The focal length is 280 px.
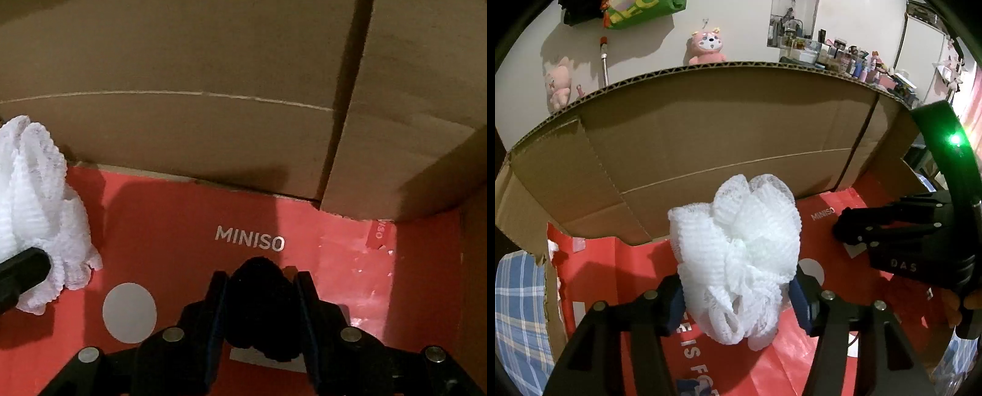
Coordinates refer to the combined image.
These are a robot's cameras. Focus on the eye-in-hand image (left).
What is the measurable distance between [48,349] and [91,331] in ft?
0.132

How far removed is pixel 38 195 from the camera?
0.311ft

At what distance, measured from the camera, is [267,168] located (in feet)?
0.411

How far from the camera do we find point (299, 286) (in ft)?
0.348

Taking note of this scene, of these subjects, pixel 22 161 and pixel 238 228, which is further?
pixel 238 228

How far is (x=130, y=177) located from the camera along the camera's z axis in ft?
0.539

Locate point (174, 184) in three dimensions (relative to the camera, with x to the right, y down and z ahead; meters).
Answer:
(-0.040, -0.008, 0.159)

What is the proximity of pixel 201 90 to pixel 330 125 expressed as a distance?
45 mm

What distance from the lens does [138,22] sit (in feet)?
0.221

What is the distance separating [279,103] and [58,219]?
10.4 centimetres

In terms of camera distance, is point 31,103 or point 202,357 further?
point 31,103

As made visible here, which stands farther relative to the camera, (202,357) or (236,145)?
(236,145)

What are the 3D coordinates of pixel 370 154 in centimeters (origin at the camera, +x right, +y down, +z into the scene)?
(4.6, -1.6, 9.6)

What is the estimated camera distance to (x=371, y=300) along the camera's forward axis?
123mm

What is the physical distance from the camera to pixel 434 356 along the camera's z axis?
0.058 m

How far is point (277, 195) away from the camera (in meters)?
0.148

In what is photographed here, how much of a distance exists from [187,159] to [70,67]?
7.1 cm
